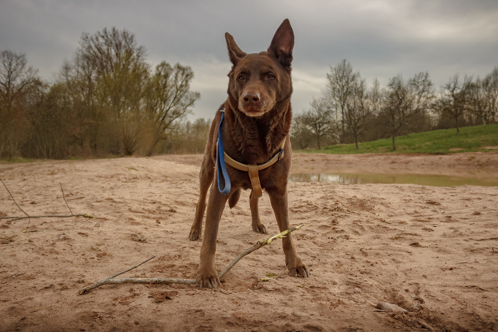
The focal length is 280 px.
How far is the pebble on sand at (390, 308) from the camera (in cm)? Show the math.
Edge pixels: (376, 305), (407, 310)
True size ≈ 23.6 cm
Size in the image = √((407 - 376)² + (310 - 305)²) = 31 px
Depth = focal length · true size / size in the image = 280 · 23.6 / 31 = 213.2 cm
